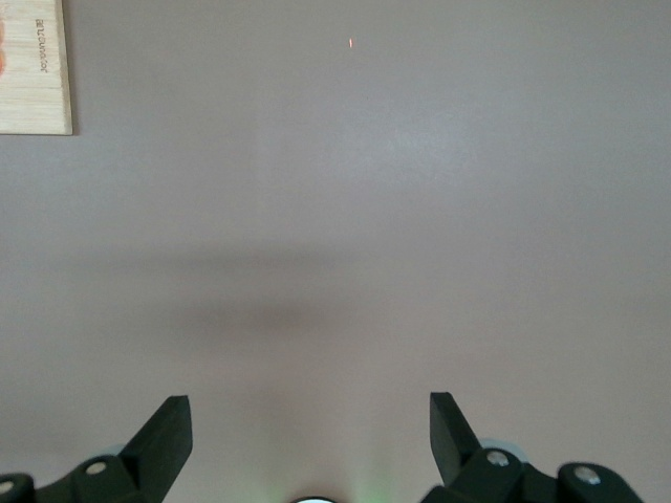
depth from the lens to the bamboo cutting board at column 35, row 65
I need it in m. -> It's about 0.578 meters away.
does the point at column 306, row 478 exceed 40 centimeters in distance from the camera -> yes
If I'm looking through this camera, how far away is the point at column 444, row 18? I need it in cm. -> I'd estimate 56.9 centimeters.
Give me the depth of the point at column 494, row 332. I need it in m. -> Its depth is about 0.645 meters.
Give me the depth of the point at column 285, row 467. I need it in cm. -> That's 69.4 centimeters.
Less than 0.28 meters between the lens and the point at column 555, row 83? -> no
